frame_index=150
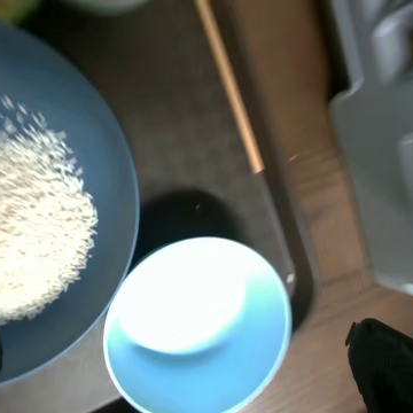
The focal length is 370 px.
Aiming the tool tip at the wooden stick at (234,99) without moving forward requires 4.3 cm right and 2.5 cm up.
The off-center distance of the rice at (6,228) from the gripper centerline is 10.8 cm left.
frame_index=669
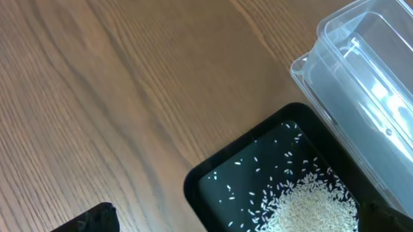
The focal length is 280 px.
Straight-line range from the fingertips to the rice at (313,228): 28.0 cm.
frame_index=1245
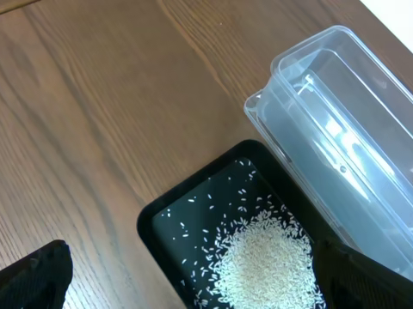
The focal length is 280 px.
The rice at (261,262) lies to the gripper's right.
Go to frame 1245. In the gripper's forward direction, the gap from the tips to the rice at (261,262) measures 17.7 cm.
